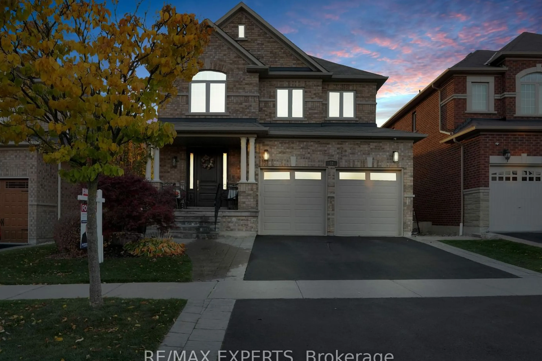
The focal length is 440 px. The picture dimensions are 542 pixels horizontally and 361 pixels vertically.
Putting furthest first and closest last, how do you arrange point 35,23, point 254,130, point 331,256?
1. point 254,130
2. point 331,256
3. point 35,23

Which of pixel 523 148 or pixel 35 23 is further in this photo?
pixel 523 148

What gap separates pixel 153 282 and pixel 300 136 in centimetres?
927

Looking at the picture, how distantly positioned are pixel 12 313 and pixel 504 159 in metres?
16.2

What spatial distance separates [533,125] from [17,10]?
667 inches

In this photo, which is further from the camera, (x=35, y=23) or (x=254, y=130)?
(x=254, y=130)

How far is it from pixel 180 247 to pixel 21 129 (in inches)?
275

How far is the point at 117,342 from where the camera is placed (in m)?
5.14

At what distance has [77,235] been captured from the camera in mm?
11971

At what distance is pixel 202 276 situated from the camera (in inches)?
376

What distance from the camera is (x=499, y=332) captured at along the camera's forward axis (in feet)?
18.9

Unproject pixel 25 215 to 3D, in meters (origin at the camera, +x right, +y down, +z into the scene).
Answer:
(-9.22, 1.31, 16.62)

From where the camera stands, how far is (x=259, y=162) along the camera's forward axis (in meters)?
16.9

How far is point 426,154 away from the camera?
2196 centimetres

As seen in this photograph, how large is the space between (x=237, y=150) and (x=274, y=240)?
449 centimetres

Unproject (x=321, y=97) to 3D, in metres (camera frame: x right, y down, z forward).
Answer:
(2.13, -3.48, 18.61)

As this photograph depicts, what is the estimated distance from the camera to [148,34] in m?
6.33

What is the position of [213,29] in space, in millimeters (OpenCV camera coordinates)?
(-937, -2460, 7213)

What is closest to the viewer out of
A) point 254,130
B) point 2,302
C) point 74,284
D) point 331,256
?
point 2,302

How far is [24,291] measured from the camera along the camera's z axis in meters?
8.21

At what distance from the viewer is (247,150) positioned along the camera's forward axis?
1713 centimetres

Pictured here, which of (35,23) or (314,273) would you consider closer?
(35,23)

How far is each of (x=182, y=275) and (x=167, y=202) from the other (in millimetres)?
4065
